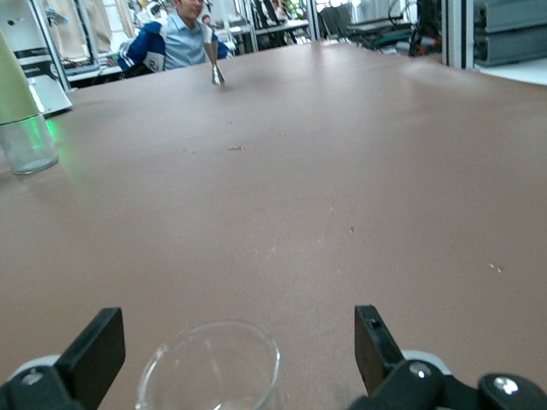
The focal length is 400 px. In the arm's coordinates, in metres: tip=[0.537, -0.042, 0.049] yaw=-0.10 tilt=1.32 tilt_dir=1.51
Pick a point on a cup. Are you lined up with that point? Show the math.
Cup: at (220, 364)
Spot straight below the gripper: (262, 402)
Gap right in the picture ≈ -0.024 m
Gap up in the picture ≈ 0.030 m
Picture right, in the arm's axes = (cos(yaw), sin(yaw)) = (cos(-0.10), sin(-0.10)) = (0.995, -0.100)
Picture up, in the arm's axes = (-sin(yaw), cos(yaw)) = (0.100, 0.995)
Move = gap right · picture right + gap up · picture up = -0.024 · (0.995, -0.100) + 0.030 · (0.100, 0.995) = (-0.021, 0.032) m
Target = tip + move = (0.537, -0.042) + (-0.021, 0.032) = (0.516, -0.010) m
Length of the move = √((-0.021)² + 0.032²) = 0.038 m
Lined up (within 0.02 m)? 0.038 ≥ 0.02, so no
